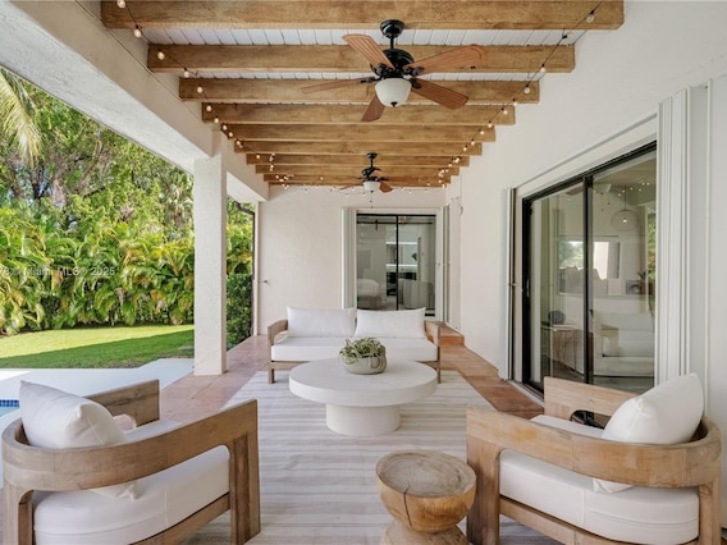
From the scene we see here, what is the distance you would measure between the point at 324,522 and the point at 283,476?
1.76 feet

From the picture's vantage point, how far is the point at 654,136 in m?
2.48

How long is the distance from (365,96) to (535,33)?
1.55 meters

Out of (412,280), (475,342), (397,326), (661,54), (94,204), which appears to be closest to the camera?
(661,54)

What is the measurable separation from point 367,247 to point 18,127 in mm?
6649

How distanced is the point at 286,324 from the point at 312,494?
2769mm

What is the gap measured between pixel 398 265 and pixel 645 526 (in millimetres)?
7000

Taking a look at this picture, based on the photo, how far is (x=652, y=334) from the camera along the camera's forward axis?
8.81ft

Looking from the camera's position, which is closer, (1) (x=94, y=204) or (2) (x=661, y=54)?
(2) (x=661, y=54)

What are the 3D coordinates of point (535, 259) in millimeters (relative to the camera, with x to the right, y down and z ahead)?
(1963, -153, 4420)

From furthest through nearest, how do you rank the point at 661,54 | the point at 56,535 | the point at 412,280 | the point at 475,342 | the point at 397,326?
the point at 412,280 → the point at 475,342 → the point at 397,326 → the point at 661,54 → the point at 56,535

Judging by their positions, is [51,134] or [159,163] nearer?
[51,134]

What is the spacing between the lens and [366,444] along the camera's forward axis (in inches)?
113

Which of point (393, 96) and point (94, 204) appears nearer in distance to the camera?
point (393, 96)

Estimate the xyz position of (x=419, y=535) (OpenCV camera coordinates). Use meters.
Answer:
(0.23, 1.08, 1.59)

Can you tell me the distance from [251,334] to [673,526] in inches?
282

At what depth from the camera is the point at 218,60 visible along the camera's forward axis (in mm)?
3316

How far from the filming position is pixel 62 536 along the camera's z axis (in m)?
1.35

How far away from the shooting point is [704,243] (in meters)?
2.04

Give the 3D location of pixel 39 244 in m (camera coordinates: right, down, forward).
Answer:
(-5.76, -0.49, 6.82)

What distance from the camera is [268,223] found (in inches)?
308

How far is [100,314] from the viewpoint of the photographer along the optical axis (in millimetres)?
7651

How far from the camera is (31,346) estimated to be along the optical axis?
631 centimetres
